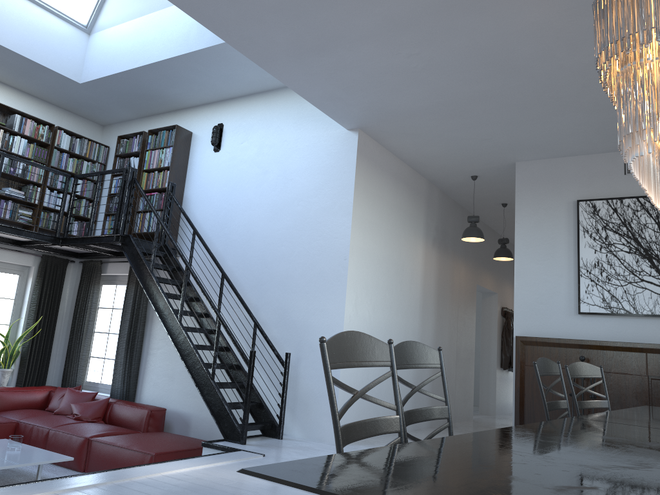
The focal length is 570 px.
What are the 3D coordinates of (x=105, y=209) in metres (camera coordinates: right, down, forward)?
(-3.12, -0.21, 7.92)

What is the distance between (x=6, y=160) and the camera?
24.1ft

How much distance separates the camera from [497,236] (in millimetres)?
10776

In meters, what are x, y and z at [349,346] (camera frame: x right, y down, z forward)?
(0.05, 0.34, 1.59)

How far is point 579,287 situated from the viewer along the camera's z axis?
623cm

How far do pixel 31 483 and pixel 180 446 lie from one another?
256 centimetres

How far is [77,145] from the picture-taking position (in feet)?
27.0

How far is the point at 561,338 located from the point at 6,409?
662cm

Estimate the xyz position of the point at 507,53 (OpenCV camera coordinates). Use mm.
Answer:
(1415, -1361, 4552)

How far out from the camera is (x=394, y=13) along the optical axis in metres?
4.14

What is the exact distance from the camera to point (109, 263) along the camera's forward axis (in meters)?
8.06

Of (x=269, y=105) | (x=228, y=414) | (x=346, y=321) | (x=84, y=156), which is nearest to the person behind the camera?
(x=228, y=414)

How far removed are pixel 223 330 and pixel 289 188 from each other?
6.02 ft

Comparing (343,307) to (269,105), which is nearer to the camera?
(343,307)

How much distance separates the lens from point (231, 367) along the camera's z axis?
6038 millimetres

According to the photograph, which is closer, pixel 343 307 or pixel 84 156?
pixel 343 307

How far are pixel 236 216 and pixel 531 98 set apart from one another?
361cm

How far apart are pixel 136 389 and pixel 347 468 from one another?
6.88m

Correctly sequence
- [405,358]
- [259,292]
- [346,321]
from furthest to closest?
[259,292] → [346,321] → [405,358]

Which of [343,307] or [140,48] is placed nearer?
[343,307]

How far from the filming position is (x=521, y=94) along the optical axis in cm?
521

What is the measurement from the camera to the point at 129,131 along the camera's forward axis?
8.51m

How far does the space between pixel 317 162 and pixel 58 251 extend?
4.19 m
